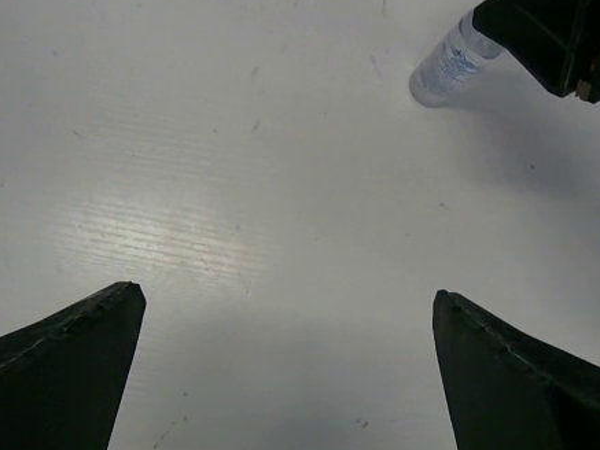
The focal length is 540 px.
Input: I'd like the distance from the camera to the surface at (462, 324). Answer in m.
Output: 0.120
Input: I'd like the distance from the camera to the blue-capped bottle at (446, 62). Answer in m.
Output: 0.348
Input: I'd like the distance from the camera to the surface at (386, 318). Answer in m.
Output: 0.368
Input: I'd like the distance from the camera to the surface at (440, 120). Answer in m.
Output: 0.392
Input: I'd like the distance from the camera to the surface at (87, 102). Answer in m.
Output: 0.358
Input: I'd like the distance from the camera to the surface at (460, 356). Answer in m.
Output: 0.121
